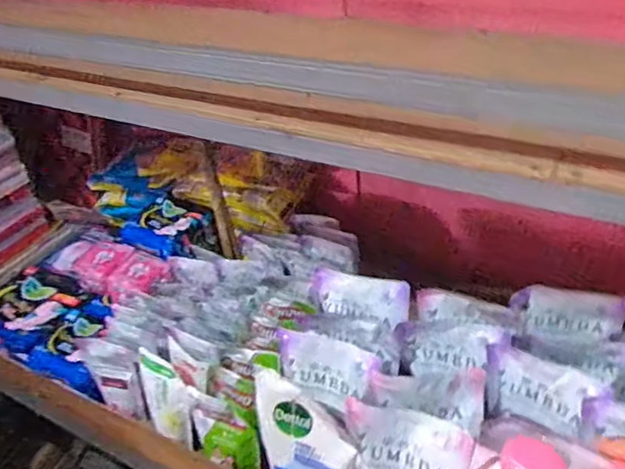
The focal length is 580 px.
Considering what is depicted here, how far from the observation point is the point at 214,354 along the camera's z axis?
78.3 centimetres

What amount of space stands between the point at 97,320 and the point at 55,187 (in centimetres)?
33.1

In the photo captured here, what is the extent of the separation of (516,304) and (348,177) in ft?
1.294

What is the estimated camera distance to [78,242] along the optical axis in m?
1.075

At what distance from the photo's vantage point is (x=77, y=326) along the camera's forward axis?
2.922 ft

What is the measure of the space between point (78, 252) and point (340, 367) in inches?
24.64

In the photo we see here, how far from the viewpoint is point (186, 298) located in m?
0.864

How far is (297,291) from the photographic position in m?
0.886

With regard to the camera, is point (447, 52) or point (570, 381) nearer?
point (570, 381)

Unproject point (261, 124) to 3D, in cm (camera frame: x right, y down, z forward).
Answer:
(-5.7, -12.1, 63.1)

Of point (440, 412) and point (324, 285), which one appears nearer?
point (440, 412)

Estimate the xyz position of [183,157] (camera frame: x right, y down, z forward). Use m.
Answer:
(-0.237, -0.141, 1.047)

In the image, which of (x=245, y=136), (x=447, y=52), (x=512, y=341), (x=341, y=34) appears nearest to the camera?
(x=245, y=136)

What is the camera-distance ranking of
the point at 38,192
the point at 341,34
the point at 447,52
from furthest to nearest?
1. the point at 38,192
2. the point at 341,34
3. the point at 447,52

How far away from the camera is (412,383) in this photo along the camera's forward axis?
2.225ft

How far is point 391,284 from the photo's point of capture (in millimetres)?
757

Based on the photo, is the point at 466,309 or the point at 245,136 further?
the point at 466,309

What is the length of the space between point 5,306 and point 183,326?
34.6cm

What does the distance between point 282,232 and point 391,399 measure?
0.399m

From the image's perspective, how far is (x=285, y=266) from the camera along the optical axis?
2.945 ft

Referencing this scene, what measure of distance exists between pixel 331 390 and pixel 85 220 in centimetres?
64.6

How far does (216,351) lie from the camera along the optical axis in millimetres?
783

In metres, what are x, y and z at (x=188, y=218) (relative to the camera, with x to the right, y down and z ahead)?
(-0.206, -0.027, 0.955)
